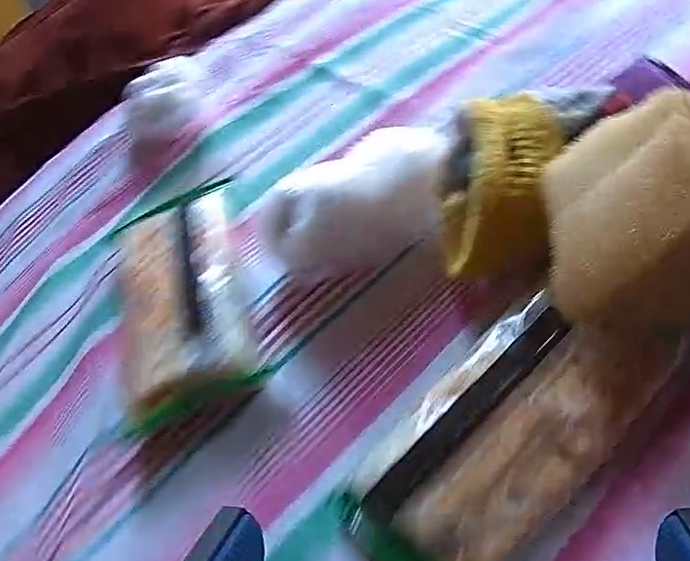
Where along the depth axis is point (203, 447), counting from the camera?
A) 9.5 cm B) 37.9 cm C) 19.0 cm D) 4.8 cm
C
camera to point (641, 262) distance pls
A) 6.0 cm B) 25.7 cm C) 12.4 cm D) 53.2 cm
C
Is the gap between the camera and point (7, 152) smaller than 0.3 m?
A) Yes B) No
B
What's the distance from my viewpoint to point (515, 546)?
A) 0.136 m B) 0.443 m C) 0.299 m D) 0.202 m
A
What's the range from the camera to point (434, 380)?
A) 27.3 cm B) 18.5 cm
B
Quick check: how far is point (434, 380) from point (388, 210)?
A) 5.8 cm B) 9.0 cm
A
